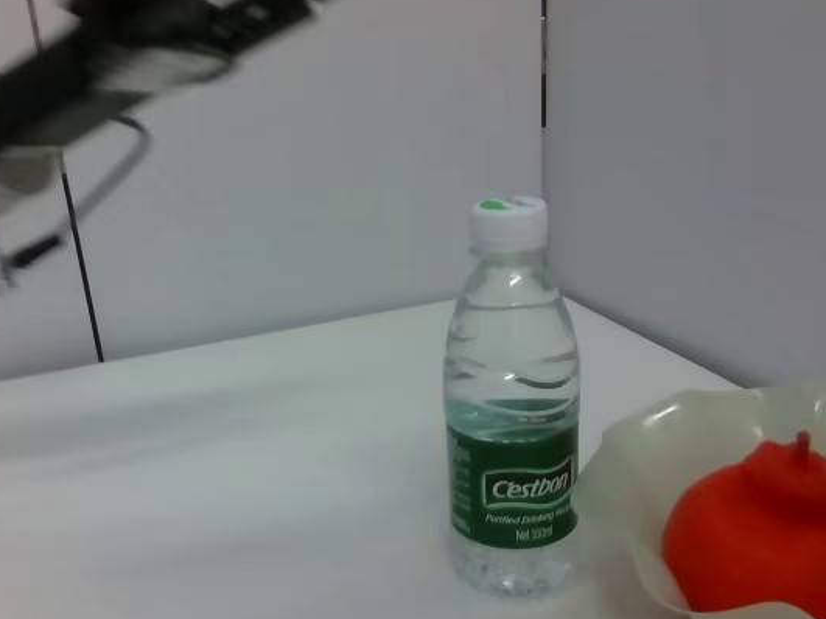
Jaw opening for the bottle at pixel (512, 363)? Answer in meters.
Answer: Roughly 0.056 m
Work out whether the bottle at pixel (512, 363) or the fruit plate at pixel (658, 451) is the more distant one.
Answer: The fruit plate
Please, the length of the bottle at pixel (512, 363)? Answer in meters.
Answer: Roughly 0.180 m
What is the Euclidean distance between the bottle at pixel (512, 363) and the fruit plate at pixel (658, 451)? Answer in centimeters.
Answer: Roughly 12.7 cm
